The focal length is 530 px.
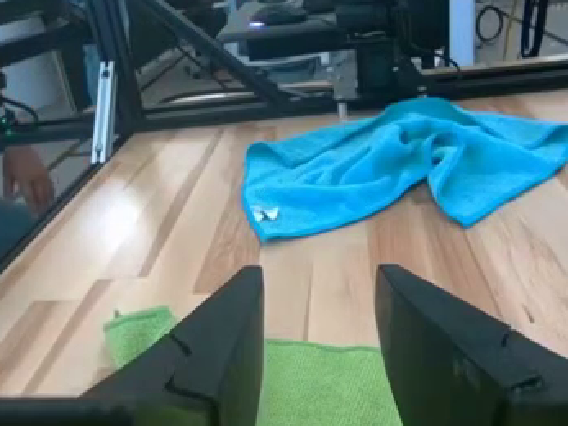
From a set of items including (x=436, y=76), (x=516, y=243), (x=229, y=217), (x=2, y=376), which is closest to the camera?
(x=2, y=376)

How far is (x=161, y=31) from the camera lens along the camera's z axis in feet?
2.675

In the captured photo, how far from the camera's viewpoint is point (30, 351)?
0.363m

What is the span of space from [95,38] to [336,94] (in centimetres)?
34.3

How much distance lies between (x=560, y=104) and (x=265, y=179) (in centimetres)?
39.5

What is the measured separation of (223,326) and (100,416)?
0.137ft

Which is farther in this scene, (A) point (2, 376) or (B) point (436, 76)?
(B) point (436, 76)

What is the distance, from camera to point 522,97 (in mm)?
699

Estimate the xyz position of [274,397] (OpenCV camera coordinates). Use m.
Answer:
(-0.006, 0.103, 0.301)

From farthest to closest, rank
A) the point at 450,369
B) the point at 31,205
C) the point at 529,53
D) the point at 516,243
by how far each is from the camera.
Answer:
the point at 529,53
the point at 31,205
the point at 516,243
the point at 450,369

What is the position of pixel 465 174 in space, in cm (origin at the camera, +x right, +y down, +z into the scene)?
(16.6, -3.6, 49.1)

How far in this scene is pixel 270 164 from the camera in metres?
0.580

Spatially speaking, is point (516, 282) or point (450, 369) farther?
point (516, 282)

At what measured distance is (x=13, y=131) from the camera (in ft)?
2.655

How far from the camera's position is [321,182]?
1.664 ft

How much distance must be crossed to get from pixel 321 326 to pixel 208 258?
0.133 m

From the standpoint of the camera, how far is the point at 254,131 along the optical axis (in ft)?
2.361

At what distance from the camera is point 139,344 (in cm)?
35.5

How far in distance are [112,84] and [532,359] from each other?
0.744 meters

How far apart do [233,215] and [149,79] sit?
465 millimetres

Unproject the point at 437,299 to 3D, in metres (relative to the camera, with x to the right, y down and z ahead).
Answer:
(0.025, 0.014, 0.087)

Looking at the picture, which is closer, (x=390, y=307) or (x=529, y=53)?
(x=390, y=307)

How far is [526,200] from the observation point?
1.510 ft
